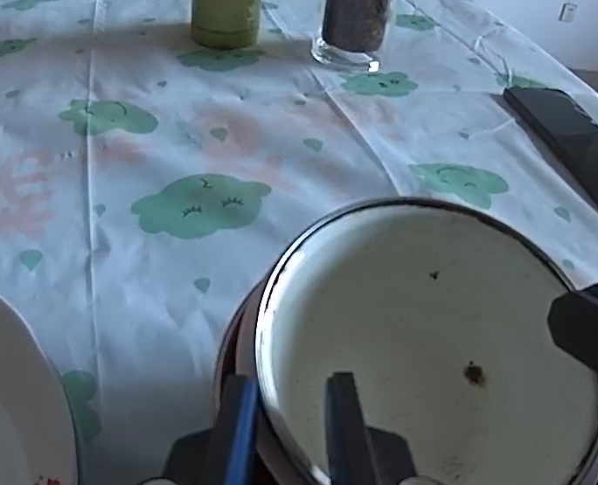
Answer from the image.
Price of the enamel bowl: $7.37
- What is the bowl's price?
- The bowl's price is $7.37.
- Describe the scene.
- A table is covered with a pale cloth printed with green cloud shapes and faint pink markings. A round, pale enamel-like vessel with a dark rim and a few dark spots sits near the dark gripper fingers, with part of a white dish at the left. Two containers stand at the back, one greenish and one clear with dark contents, and a flat dark object lies at the right.
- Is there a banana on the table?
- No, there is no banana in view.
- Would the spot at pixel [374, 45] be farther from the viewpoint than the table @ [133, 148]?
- yes
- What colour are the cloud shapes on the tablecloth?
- Green
